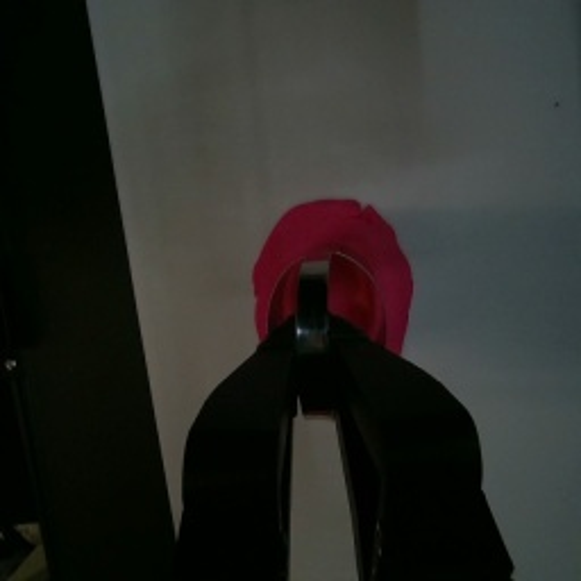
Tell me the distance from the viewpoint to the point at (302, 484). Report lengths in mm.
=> about 244 mm
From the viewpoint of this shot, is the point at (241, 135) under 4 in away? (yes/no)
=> no
